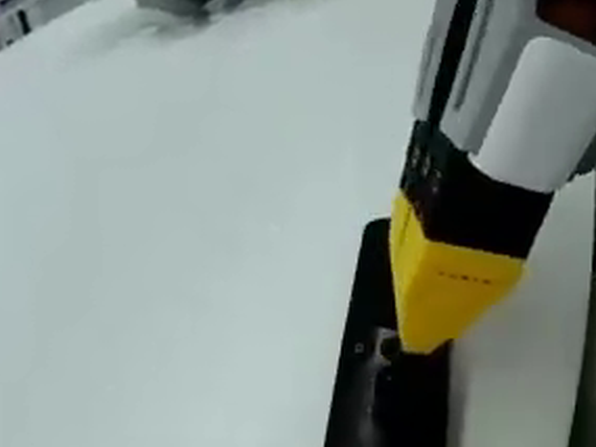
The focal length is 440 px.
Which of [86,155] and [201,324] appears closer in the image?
[201,324]

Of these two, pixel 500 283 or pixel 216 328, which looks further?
pixel 216 328

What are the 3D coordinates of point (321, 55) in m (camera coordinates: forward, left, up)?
(0.382, -0.015, 0.153)

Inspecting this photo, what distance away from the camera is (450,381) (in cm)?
14.6

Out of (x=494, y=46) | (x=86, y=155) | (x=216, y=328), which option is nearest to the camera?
(x=494, y=46)

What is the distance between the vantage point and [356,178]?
0.788 feet

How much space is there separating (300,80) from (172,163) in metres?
0.129

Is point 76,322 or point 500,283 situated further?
point 76,322

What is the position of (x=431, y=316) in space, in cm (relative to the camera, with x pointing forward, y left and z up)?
(11.2, -3.6, -2.5)

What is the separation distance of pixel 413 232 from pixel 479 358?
0.239ft

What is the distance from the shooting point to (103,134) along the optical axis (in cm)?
32.7

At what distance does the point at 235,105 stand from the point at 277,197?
0.121 m

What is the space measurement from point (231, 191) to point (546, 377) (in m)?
0.183

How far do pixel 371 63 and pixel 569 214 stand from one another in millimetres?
218

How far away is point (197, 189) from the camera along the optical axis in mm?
251

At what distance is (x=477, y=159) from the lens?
0.271ft

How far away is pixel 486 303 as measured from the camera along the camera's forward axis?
10.6cm

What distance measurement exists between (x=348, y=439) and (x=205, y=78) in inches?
12.95

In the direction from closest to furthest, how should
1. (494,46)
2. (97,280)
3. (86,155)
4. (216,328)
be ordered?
(494,46) < (216,328) < (97,280) < (86,155)

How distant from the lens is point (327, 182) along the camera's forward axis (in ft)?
0.785

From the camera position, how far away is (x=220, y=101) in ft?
1.089

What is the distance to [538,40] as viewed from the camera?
6.5 centimetres

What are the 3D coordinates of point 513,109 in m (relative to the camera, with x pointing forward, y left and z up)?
(0.074, -0.039, 0.023)
